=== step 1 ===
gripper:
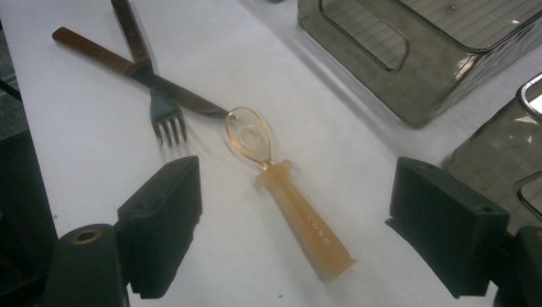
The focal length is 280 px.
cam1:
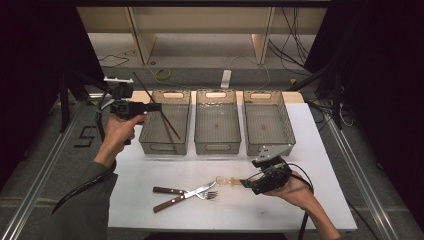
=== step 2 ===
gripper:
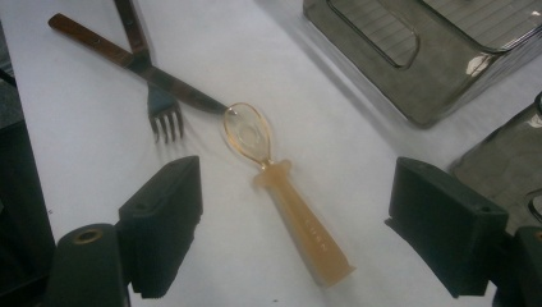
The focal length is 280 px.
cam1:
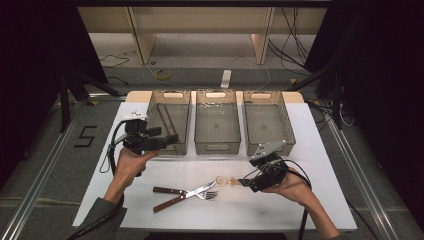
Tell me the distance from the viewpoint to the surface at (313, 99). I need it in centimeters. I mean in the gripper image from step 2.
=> 21
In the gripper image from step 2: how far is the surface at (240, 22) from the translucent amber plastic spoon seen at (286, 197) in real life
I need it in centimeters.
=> 17
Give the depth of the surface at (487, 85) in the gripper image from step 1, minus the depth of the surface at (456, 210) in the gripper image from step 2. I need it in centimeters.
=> 15
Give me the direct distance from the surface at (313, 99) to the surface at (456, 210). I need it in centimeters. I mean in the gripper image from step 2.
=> 15
